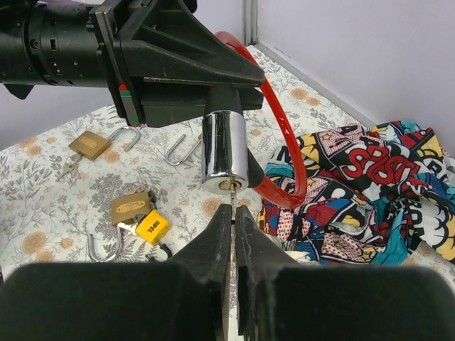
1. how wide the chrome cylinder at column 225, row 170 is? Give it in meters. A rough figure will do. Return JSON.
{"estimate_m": 0.02}
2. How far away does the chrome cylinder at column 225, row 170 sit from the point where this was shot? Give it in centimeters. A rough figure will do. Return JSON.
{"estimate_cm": 15}
